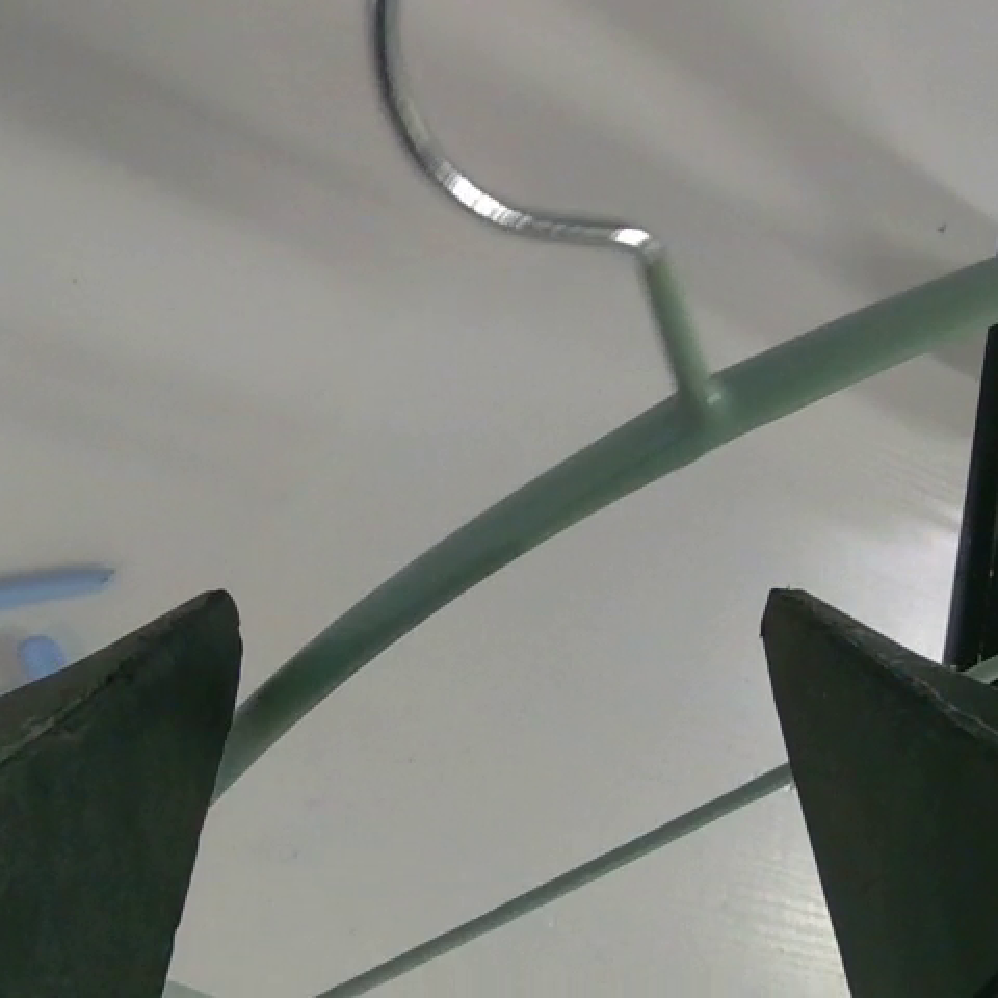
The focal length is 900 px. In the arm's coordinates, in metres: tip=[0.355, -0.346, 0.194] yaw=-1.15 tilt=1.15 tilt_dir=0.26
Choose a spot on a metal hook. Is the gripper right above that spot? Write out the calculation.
Metal hook: pixel (576, 229)
Spot straight below the gripper: (339, 668)
Error right in the picture ≈ 0.091 m
Error up in the picture ≈ 0.184 m
Picture right, in the arm's axes = (cos(yaw), sin(yaw)) = (cos(-1.15), sin(-1.15)) = (0.408, -0.913)
Picture up, in the arm's axes = (-sin(yaw), cos(yaw)) = (0.913, 0.408)
Move = error right × picture right + error up × picture up = 0.091 × (0.408, -0.913) + 0.184 × (0.913, 0.408) = (0.205, -0.008) m
Goal = tip + move = (0.355, -0.346) + (0.205, -0.008) = (0.560, -0.354) m
Distance to move = √(0.205² + (-0.008)²) = 0.205 m
Lined up (within 0.02 m)? 0.205 ≥ 0.02, so no
